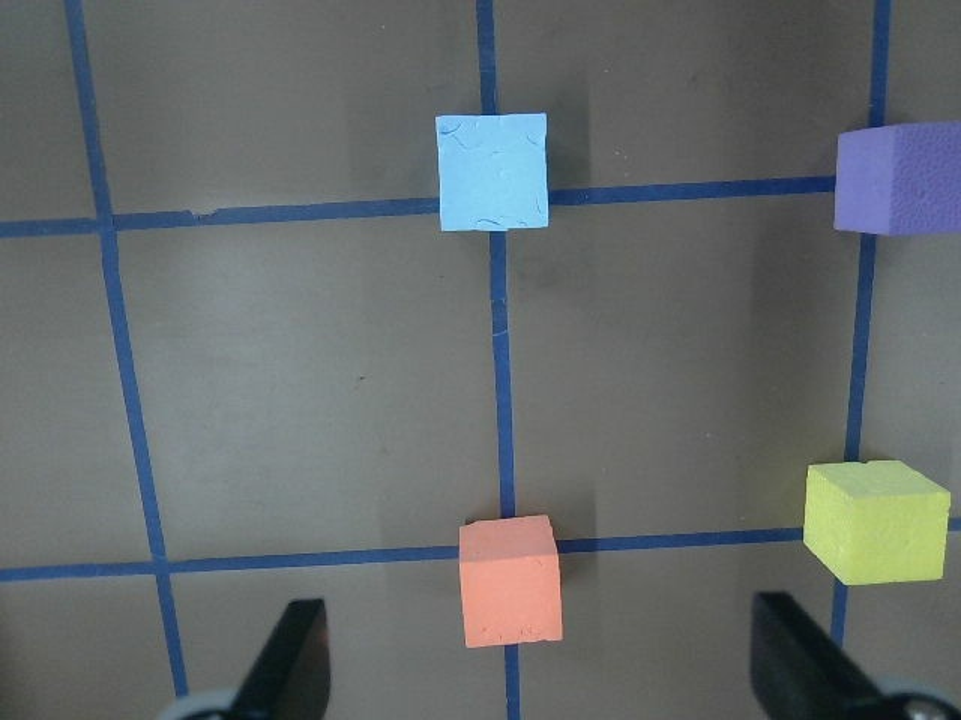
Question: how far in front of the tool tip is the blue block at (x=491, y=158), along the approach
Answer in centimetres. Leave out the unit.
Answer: 23.0

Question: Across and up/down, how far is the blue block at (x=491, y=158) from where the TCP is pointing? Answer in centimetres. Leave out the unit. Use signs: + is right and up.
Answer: -0.8, 14.1

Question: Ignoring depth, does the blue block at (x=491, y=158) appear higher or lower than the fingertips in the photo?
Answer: higher

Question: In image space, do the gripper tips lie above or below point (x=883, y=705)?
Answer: above

